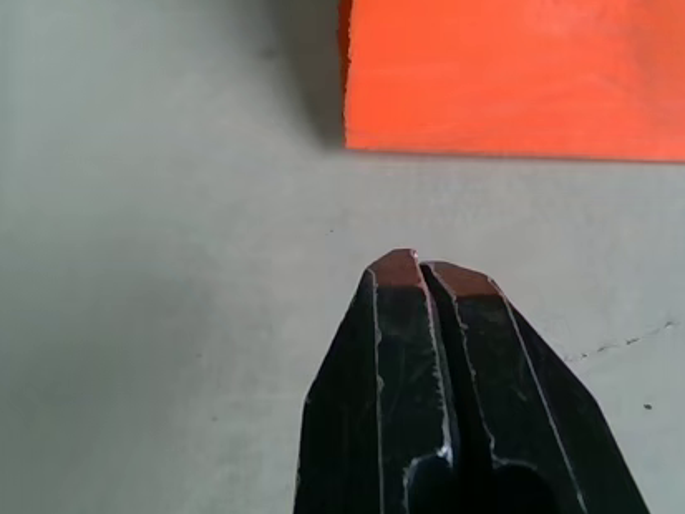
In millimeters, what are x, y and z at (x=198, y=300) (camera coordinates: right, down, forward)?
(-31, 9, 143)

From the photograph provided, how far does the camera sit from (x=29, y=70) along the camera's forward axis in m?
0.170

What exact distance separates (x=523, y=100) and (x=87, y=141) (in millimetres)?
109

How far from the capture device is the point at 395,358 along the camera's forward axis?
68 millimetres

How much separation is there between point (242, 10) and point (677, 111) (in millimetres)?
123

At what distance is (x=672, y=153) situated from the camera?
16.2 centimetres

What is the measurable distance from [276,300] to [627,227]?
0.086 meters

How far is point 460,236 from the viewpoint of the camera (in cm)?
15.2

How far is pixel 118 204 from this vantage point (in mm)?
153

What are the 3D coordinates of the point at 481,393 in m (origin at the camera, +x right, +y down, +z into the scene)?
(0.014, 0.013, 0.064)

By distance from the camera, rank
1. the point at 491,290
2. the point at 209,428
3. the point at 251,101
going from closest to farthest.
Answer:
1. the point at 491,290
2. the point at 209,428
3. the point at 251,101

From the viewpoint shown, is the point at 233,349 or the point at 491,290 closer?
the point at 491,290

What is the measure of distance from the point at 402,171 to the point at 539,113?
0.125 ft

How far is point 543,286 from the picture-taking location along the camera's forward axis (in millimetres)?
147

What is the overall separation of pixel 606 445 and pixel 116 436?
3.83 inches

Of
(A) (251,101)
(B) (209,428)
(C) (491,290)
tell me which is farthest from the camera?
(A) (251,101)

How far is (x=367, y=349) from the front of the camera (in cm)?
7.0

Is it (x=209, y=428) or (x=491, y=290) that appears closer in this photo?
(x=491, y=290)

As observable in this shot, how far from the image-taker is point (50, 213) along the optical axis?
0.152m

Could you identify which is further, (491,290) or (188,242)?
(188,242)

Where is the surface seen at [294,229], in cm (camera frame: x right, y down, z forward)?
(-1.1, -0.7, 15.2)

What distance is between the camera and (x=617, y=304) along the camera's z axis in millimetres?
146

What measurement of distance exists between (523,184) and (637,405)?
0.057 m
